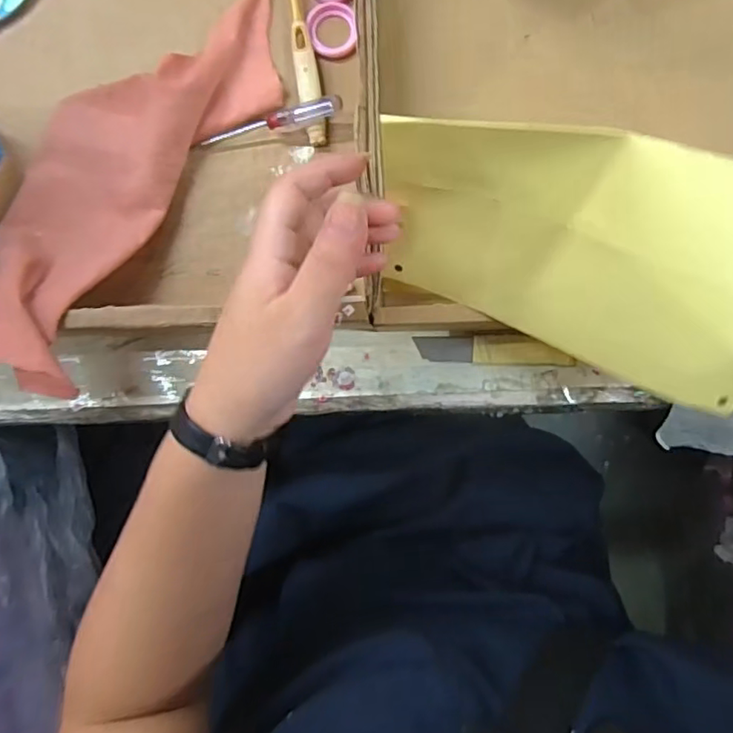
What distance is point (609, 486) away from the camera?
1.07 meters

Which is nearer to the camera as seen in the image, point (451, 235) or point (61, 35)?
point (451, 235)

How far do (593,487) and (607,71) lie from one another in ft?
1.13

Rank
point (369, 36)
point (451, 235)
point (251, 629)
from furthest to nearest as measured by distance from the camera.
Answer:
point (251, 629), point (369, 36), point (451, 235)

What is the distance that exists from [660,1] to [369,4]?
0.21 meters

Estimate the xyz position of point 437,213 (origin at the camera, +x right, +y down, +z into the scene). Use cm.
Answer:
(3.8, -7.8, 29.1)

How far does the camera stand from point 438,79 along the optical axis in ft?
1.28

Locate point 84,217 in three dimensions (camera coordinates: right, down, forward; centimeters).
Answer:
(-17.8, -9.7, 39.2)

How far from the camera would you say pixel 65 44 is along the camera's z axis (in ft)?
1.38

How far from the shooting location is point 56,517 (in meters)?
0.52

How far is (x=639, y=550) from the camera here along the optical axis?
104.9cm

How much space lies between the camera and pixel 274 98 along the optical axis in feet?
1.30

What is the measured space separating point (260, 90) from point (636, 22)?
26.6cm

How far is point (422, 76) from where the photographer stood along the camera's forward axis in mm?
391

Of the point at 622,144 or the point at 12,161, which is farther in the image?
the point at 12,161

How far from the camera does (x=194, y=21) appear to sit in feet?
1.34

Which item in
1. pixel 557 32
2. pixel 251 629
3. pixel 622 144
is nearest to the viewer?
pixel 622 144

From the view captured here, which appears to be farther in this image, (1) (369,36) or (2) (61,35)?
(2) (61,35)

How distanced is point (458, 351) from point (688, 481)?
891 mm

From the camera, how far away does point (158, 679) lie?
302 mm

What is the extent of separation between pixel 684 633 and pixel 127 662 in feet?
3.52

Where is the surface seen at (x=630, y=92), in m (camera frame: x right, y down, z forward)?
(0.188, -0.194, 0.388)

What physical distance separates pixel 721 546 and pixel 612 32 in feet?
3.23
